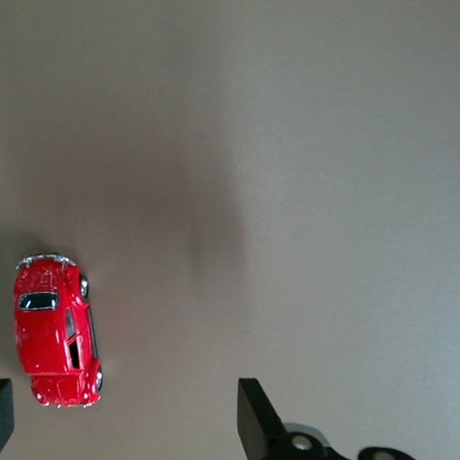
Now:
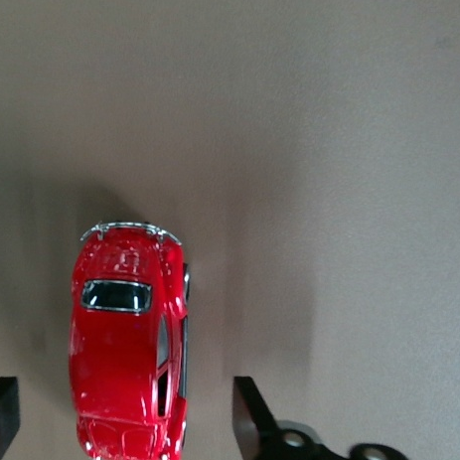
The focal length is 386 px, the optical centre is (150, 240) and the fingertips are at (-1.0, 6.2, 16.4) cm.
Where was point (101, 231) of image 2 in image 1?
[28, 262]
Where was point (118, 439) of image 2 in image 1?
[55, 388]
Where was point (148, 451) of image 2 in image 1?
[77, 394]
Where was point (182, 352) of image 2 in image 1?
[89, 328]
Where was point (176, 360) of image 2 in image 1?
[83, 333]
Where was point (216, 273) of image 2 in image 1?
[103, 278]
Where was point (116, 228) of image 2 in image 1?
[36, 259]
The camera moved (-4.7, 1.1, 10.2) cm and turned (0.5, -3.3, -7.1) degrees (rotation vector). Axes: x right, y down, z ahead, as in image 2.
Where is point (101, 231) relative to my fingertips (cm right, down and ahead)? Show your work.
Match in image 1: (28, 262)
Lens distortion: small
Corrected for the turn = (28, 262) rotated by (-0.5, 3.3, 7.1) degrees = (50, 251)
Parallax in x = 50 − 101 = -51 px
Pixels from centre = 50 − 150 = -100 px
Depth = (focal length × move right − pixels from centre × move ahead) / parallax = (386 × (-4.7) − (-100) × 10.2) / (-51) = (-1814.2 − (-1020)) / (-51) = -794.2 / (-51) = 15.6 cm
Right of the camera = (x − centre x) × depth / focal length = (101 − 150) × 15.6 / 386 = -2.0 cm
Down from the camera = (y − centre y) × depth / focal length = (231 − 240) × 15.6 / 386 = -0.4 cm
Offset = (right, down, depth) − fingertips = (-2.0, -0.4, 15.6) − (-1.0, 6.2, 16.4) = (-1.0, -6.6, -0.8) cm
Between the fingers? no
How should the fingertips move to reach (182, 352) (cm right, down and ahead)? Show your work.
Match in image 1: (89, 328)
Lens distortion: small
Corrected for the turn = (89, 328) rotated by (-0.5, 3.3, 7.1) degrees = (101, 324)
Parallax in x = 101 − 182 = -81 px
Pixels from centre = 101 − 150 = -49 px
Depth = (focal length × move right − pixels from centre × move ahead) / parallax = (386 × (-4.7) − (-49) × 10.2) / (-81) = (-1814.2 − (-499.8)) / (-81) = -1314.4 / (-81) = 16.2 cm
Right of the camera = (x − centre x) × depth / focal length = (182 − 150) × 16.2 / 386 = 1.3 cm
Down from the camera = (y − centre y) × depth / focal length = (352 − 240) × 16.2 / 386 = 4.7 cm
Offset = (right, down, depth) − fingertips = (1.3, 4.7, 16.2) − (-1.0, 6.2, 16.4) = (2.3, -1.5, -0.2) cm
Between the fingers? maybe
